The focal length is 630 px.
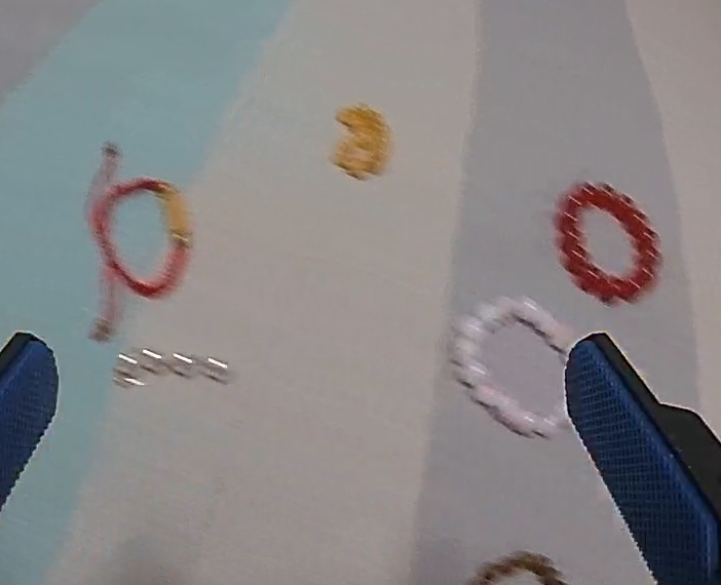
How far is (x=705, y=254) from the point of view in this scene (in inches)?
14.32

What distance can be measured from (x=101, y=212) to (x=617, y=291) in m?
0.29

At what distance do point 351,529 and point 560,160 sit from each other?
0.863 ft

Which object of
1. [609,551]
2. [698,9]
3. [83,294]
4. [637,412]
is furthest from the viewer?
[698,9]

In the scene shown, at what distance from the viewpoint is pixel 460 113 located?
404 mm

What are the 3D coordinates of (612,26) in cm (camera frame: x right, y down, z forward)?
(23.2, -22.9, 50.0)

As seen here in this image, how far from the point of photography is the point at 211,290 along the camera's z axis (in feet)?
1.02

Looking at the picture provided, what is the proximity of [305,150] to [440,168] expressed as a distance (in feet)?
0.27

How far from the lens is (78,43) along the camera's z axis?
400 millimetres

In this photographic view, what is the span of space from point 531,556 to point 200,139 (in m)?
0.29

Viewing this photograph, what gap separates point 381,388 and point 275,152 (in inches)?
6.15

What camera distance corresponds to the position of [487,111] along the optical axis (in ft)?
1.34

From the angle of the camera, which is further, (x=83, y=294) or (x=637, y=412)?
(x=83, y=294)

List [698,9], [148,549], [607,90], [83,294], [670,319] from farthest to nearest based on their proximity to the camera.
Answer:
[698,9], [607,90], [670,319], [83,294], [148,549]

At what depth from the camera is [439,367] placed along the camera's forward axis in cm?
30.8

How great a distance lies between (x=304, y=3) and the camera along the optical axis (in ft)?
1.50

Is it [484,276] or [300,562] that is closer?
[300,562]

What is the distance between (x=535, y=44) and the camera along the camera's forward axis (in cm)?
46.4

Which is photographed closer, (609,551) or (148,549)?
(148,549)

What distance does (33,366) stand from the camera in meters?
0.10

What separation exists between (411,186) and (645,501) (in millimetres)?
295

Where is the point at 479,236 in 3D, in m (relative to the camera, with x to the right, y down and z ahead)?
(0.067, -0.030, 0.352)

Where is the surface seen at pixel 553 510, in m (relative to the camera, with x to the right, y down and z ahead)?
(0.090, 0.105, 0.276)
